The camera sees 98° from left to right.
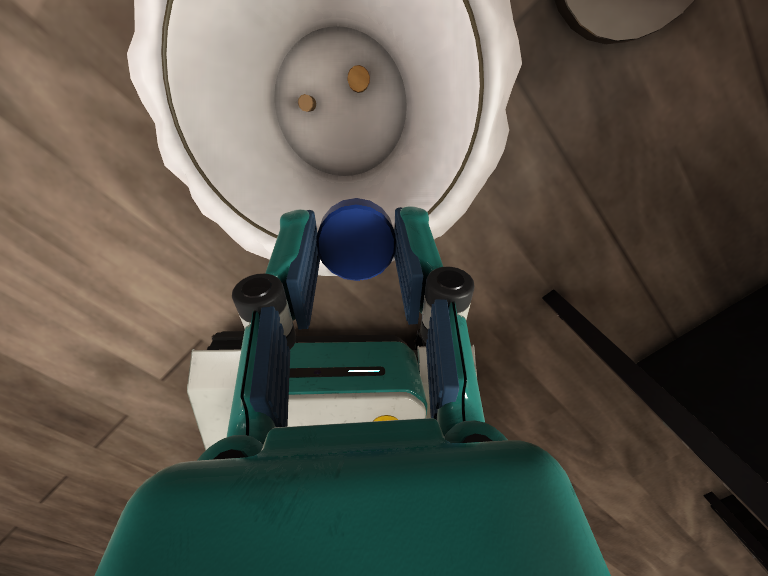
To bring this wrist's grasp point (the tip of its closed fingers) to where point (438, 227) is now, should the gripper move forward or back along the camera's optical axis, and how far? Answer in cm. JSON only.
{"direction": "forward", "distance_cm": 24.0}

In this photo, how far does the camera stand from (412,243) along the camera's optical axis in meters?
0.12

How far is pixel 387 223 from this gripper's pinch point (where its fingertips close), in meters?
0.02

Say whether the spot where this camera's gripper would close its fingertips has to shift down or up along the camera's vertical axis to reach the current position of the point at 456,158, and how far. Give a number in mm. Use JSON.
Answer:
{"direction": "up", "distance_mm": 118}

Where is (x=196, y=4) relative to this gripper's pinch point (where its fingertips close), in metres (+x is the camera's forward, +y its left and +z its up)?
(0.145, 0.145, 0.222)

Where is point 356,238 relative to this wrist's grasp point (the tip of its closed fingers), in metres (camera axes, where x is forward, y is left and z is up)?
(0.004, 0.000, 0.007)

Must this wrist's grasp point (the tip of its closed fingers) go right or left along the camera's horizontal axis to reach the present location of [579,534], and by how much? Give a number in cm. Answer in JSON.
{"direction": "right", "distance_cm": 3.8}

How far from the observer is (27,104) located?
49.2cm

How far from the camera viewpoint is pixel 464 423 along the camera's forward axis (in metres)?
0.07

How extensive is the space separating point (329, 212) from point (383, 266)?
32mm

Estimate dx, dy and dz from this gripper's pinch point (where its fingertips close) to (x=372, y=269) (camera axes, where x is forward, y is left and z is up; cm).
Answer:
(1.1, -0.6, -0.6)

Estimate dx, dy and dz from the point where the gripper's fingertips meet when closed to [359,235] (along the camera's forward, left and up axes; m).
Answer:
(0.003, -0.001, 0.008)

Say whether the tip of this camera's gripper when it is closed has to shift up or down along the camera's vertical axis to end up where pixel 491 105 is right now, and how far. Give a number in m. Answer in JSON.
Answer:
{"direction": "up", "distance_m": 0.156}

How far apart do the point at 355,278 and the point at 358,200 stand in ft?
0.11

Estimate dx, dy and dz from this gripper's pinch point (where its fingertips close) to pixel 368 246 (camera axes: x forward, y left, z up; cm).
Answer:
(0.6, -0.5, 0.3)

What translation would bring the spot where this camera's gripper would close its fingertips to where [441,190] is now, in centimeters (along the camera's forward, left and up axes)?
(21.2, -7.0, 8.7)

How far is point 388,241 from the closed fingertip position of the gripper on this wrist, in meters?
0.01

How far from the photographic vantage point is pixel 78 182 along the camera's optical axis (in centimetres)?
54.6

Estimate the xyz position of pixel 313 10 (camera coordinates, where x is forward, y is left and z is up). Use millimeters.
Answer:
(415, 87, 343)

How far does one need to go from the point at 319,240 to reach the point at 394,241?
3.1 centimetres
